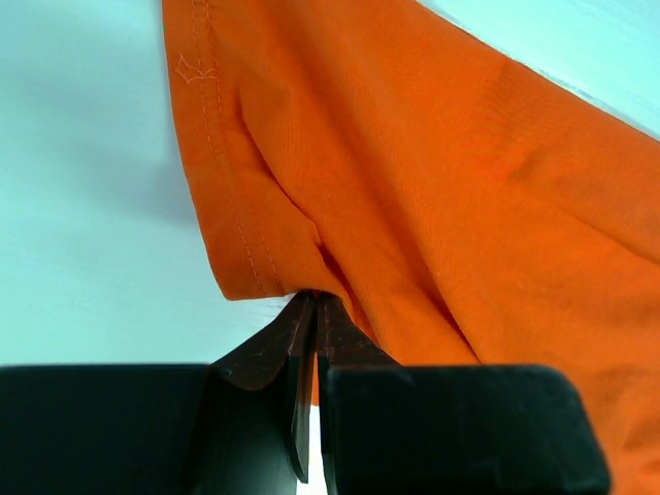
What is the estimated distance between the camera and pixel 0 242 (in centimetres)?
16.4

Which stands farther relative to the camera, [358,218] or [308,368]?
[358,218]

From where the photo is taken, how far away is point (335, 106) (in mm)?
144

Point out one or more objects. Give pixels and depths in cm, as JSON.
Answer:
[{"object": "orange t-shirt", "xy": [465, 206], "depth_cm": 17.0}]

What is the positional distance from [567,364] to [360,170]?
142 mm

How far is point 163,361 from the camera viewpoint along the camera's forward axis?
0.190 metres

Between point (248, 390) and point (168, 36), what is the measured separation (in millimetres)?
137

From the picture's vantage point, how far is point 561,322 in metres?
0.192

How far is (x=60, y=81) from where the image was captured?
14.5cm

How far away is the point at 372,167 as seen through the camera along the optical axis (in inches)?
5.90

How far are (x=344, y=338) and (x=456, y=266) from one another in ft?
0.283

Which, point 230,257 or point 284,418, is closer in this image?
point 284,418

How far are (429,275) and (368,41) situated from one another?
0.091 meters

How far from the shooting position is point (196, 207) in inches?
6.06

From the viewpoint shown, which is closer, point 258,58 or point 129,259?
point 258,58

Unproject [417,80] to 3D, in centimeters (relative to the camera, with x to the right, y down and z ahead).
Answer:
(3.2, -6.5, 15.2)

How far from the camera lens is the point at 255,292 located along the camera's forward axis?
15.6 centimetres

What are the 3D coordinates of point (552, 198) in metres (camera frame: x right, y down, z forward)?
(0.097, -0.024, 0.176)
